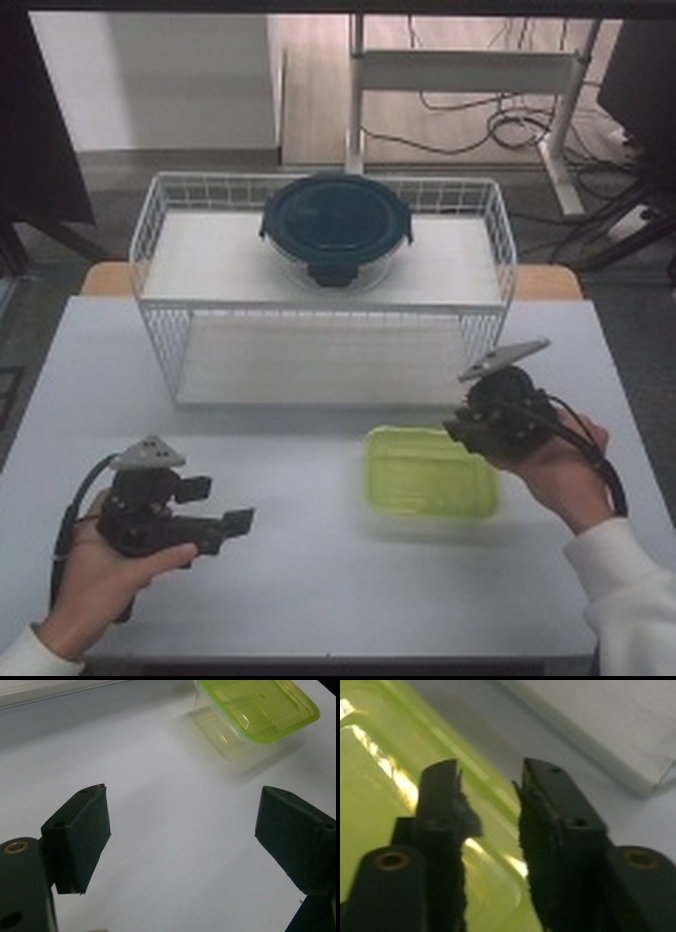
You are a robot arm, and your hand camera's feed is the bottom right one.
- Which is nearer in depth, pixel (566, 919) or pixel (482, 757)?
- Pixel (566, 919)
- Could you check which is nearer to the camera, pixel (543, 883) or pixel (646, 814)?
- Pixel (543, 883)
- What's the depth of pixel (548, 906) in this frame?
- 8.1 cm
